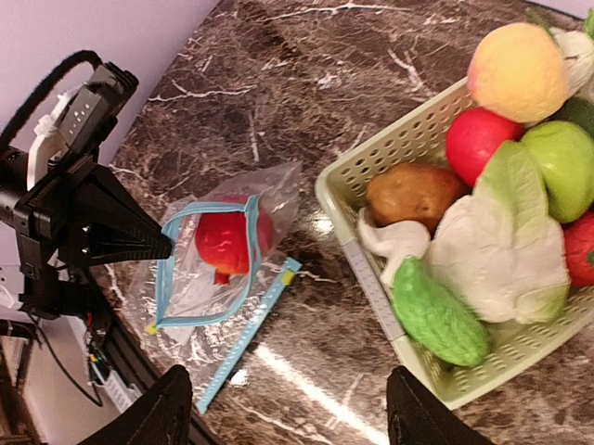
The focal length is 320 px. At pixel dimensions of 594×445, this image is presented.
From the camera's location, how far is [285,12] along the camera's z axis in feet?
1.552

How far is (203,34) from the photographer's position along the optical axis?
22.45 inches

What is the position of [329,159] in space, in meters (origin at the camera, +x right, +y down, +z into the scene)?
(0.047, -0.072, 0.356)

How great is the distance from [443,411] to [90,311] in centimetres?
58.2

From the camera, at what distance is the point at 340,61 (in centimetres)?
38.9

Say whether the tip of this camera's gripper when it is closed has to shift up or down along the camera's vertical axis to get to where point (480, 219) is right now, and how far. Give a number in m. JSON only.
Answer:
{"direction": "up", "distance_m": 0.054}

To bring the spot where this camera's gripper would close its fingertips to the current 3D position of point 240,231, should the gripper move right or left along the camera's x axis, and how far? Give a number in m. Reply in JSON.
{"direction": "left", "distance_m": 0.039}

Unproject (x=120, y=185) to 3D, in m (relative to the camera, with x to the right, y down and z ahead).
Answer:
(-0.121, -0.027, 0.206)

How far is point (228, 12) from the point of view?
557mm

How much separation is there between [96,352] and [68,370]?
0.470 feet

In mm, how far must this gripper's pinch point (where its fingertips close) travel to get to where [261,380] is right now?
259

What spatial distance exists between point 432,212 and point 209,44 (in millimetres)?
533

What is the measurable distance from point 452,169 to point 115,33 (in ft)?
2.158

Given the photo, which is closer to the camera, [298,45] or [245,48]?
[298,45]

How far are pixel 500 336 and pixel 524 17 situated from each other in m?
0.400

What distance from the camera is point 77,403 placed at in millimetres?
460

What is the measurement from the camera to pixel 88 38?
0.472 metres

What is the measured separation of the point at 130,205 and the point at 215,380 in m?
0.242

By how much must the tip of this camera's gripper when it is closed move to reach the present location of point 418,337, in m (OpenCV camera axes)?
(0.086, 0.024, 0.096)

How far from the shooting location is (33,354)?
591 millimetres

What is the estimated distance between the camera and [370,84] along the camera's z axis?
35.8 centimetres

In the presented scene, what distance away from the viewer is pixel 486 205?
178 millimetres

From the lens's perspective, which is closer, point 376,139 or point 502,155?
point 502,155

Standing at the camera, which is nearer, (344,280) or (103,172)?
(103,172)

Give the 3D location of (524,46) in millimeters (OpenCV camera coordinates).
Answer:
(160, -120, 151)

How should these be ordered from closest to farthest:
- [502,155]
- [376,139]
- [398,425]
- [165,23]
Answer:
[398,425] → [502,155] → [376,139] → [165,23]

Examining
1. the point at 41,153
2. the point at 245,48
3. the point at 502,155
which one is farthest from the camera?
the point at 245,48
